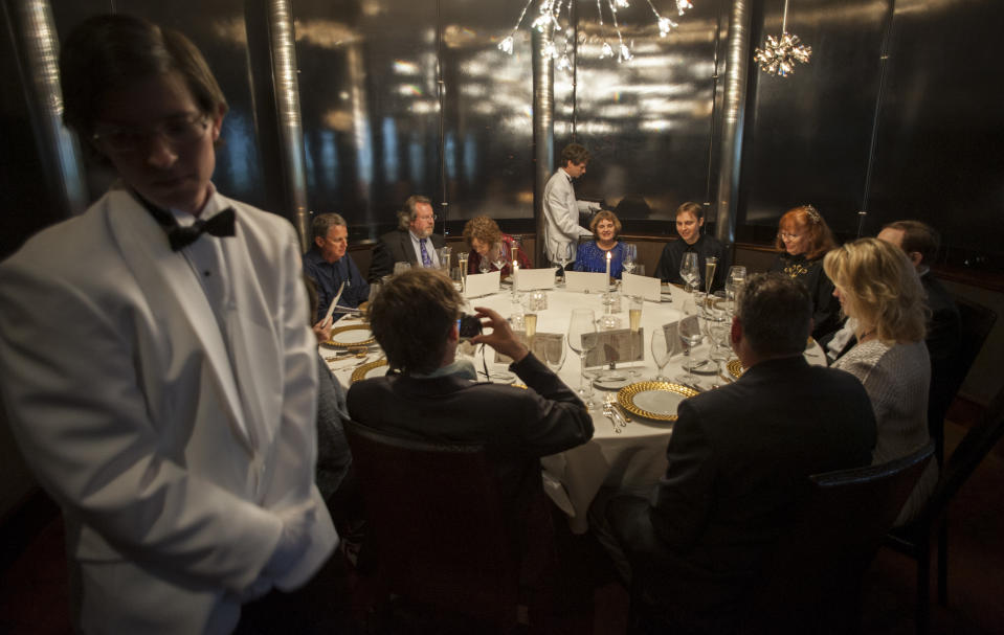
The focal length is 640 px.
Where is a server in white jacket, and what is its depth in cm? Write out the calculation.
Pixel: (565, 205)
Edges: (557, 263), (573, 143)
Size in pixels = sqrt((573 - 557)^2 + (263 - 143)^2) = 121 px
Real size: about 78.2 cm
Depth = focal length * real size / size in pixels = 640 * 78.2 / 121 = 413.6 cm
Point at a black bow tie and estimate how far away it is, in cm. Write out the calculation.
Pixel: (191, 230)
Edges: (136, 199), (233, 230)
Size in pixels = sqrt((233 - 136)^2 + (230 - 199)^2) = 102 px
Real size: about 12.2 cm
Depth = focal length * real size / size in pixels = 640 * 12.2 / 102 = 76.5 cm
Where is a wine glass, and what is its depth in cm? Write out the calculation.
Pixel: (583, 346)
Edges: (581, 309), (587, 405)
Size in pixels = sqrt((587 - 581)^2 + (405 - 309)^2) = 96 px
Real size: about 25.4 cm
Depth = focal length * real size / size in pixels = 640 * 25.4 / 96 = 169.3 cm
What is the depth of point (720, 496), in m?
1.177
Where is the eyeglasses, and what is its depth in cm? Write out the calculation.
Pixel: (162, 129)
Edges: (93, 140), (208, 126)
Size in pixels = sqrt((208 - 93)^2 + (140 - 126)^2) = 116 px
Real size: about 13.5 cm
Depth = focal length * real size / size in pixels = 640 * 13.5 / 116 = 74.5 cm
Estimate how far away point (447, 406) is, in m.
1.215
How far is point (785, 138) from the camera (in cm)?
401.0
